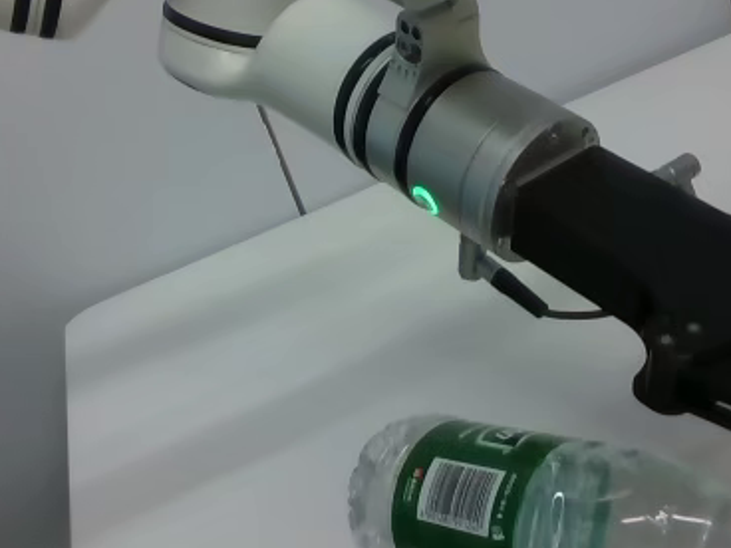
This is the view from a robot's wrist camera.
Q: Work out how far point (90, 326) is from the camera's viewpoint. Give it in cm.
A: approximately 86.6 centimeters
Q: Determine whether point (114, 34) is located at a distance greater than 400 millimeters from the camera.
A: yes
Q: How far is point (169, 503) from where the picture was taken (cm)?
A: approximately 58.4 centimeters
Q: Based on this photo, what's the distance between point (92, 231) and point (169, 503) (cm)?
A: approximately 35.7 centimeters
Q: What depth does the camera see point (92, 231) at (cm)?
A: approximately 89.3 centimeters
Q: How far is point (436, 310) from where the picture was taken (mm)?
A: approximately 681 millimeters
